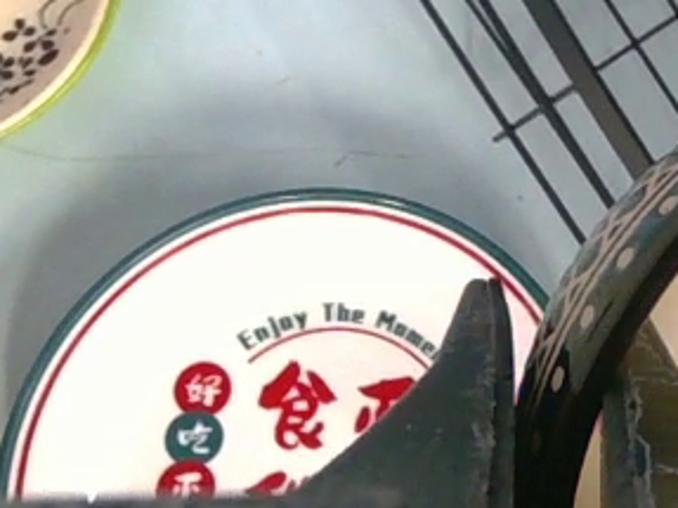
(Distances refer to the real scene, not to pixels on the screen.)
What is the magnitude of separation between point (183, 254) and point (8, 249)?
6.4cm

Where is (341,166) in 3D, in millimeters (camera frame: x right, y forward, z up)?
(3, 401, 34)

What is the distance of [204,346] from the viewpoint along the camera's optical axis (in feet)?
1.211

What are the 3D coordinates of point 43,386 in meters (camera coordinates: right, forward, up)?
(-0.087, 0.344, -0.040)

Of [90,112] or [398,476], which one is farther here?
[90,112]

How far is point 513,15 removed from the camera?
413mm

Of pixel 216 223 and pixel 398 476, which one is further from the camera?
pixel 216 223

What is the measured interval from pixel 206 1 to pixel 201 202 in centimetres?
7.6

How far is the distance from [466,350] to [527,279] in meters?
0.259

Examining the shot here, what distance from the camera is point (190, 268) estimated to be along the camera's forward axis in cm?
36.1

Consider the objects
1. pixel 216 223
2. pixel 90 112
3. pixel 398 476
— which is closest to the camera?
pixel 398 476

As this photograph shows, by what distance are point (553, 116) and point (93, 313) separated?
0.186 meters

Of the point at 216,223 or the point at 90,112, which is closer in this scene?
the point at 216,223

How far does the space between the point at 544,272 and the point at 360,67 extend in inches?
4.32

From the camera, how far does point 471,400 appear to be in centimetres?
10.0

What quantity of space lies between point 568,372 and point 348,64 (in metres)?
0.314

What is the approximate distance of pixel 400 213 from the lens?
1.204 feet

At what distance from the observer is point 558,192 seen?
411mm

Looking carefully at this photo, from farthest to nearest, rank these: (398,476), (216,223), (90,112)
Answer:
1. (90,112)
2. (216,223)
3. (398,476)

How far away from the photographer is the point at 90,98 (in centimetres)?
39.0

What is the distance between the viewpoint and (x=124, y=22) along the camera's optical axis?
395mm

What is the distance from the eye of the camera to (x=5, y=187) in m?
0.384

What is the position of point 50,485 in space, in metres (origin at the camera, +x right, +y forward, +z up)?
(-0.086, 0.350, -0.071)
